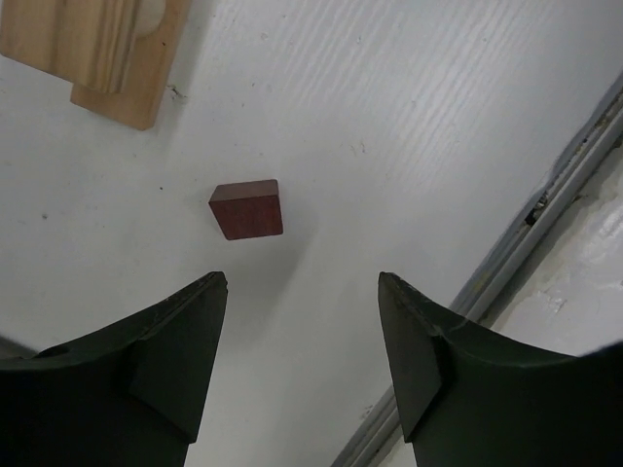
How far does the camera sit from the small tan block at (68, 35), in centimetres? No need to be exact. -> 10 centimetres
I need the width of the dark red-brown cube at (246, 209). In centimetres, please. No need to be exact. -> 3 centimetres
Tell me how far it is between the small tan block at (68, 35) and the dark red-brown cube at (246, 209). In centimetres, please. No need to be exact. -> 9 centimetres
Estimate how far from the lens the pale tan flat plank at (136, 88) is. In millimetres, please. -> 152 millimetres
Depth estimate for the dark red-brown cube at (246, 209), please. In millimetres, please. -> 173 millimetres
